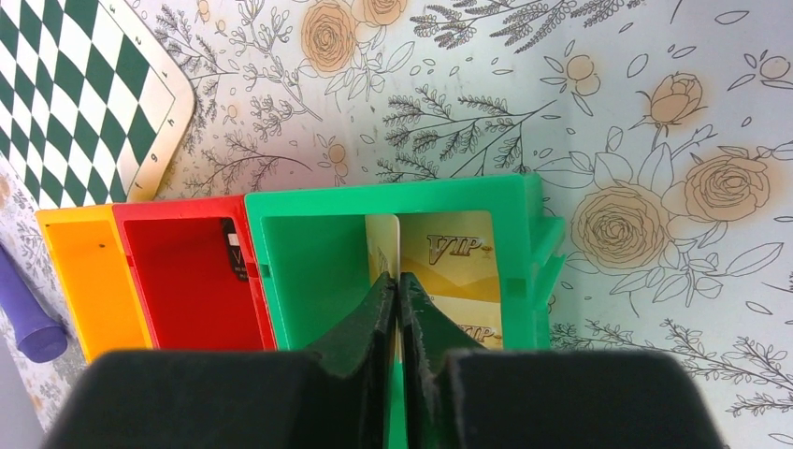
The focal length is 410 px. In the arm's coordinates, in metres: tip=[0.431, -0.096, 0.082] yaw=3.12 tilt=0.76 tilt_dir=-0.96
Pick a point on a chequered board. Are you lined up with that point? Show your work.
Chequered board: at (97, 107)
Going straight down, the gripper lands at: (458, 237)
Error right in the picture ≈ -0.356 m
Error up in the picture ≈ 0.065 m
Picture right, in the arm's axes = (cos(yaw), sin(yaw)) = (cos(3.12), sin(3.12)) = (-1.000, 0.022)
Picture up, in the arm's axes = (-sin(yaw), cos(yaw)) = (-0.022, -1.000)
Move = error right · picture right + error up · picture up = -0.356 · (-1.000, 0.022) + 0.065 · (-0.022, -1.000) = (0.355, -0.073) m
Goal = tip + move = (0.431, -0.096) + (0.355, -0.073) = (0.786, -0.169) m
Length of the move = √(0.355² + (-0.073)²) = 0.362 m
Lined up (within 0.02 m)? 0.362 ≥ 0.02, so no
